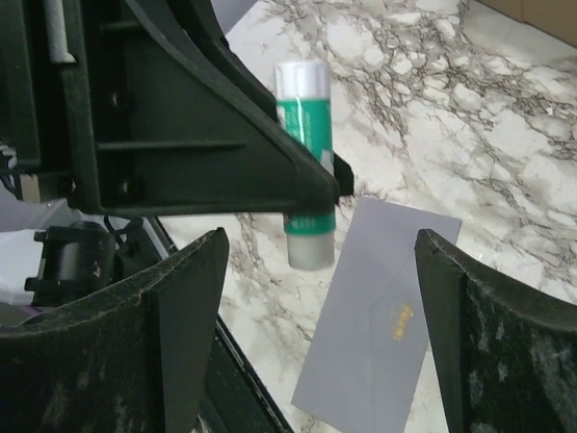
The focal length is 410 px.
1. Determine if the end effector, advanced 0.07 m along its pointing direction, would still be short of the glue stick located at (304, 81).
nope
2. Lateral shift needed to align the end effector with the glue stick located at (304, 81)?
0.005 m left.
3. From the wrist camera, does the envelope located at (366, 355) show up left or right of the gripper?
Right, no doubt.
